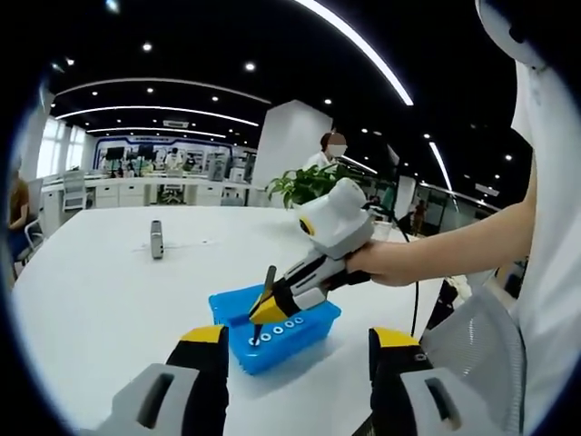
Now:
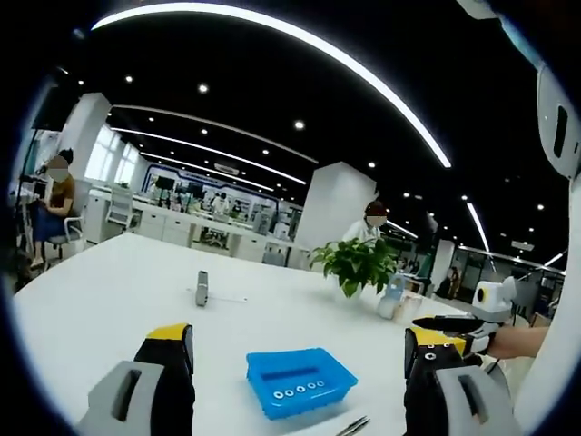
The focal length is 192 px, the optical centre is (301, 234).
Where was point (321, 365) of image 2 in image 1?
hidden
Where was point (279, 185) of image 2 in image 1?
[231, 131]
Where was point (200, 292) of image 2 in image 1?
[154, 242]
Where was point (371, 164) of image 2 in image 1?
[327, 101]
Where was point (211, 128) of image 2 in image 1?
[157, 85]
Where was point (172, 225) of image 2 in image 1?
[127, 192]
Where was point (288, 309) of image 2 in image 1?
[251, 245]
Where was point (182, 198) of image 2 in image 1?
[133, 164]
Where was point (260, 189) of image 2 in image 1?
[212, 137]
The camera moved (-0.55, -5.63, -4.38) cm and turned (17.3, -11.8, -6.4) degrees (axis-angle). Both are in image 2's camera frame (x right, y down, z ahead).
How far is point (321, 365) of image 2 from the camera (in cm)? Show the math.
Same point in image 1: hidden, so can't triangulate
Depth ≈ 32.6 cm
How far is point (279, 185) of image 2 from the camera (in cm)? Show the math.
Same point in image 1: (231, 131)
Lens distortion: too large to triangulate
Depth ≈ 534.6 cm
